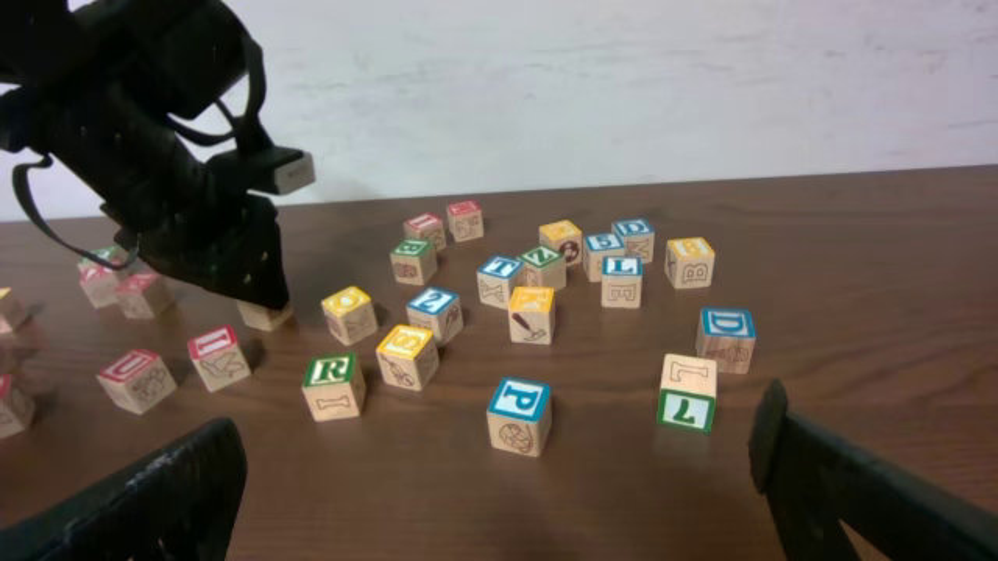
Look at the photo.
(1) Which vertical line of a 3x3 composition grid lies farther from the green-faced cube at (334, 388): right or left?
Options: left | right
Solution: right
(2) In a left-right flipped copy of this image, is the gripper to the left or right of the red-lettered cube at (215, 352)?
Options: right | left
Solution: left
